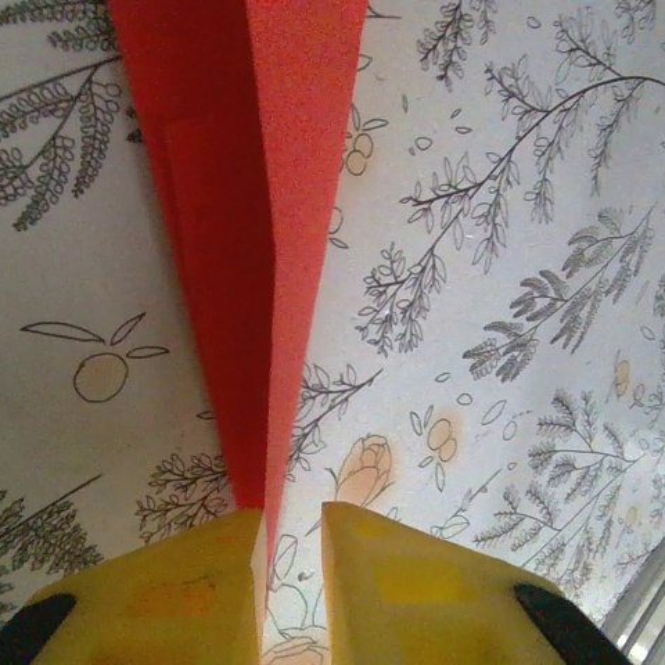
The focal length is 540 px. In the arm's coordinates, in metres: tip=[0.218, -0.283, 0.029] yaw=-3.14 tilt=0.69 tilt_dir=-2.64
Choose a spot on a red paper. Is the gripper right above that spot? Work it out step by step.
Red paper: pixel (241, 82)
Spot straight below the gripper: (266, 511)
Gap right in the image ≈ -0.006 m
Gap up in the image ≈ 0.075 m
Image right, in the arm's axes = (cos(yaw), sin(yaw)) = (cos(-3.14), sin(-3.14)) = (-1.000, -0.002)
Image up, in the arm's axes = (-sin(yaw), cos(yaw)) = (0.002, -1.000)
Move = gap right × image right + gap up × image up = -0.006 × (-1.000, -0.002) + 0.075 × (0.002, -1.000) = (0.006, -0.075) m
New position = tip + move = (0.218, -0.283) + (0.006, -0.075) = (0.224, -0.358) m
Length of the move = √(0.006² + (-0.075)²) = 0.075 m
Lined up (within 0.02 m)? 0.075 ≥ 0.02, so no
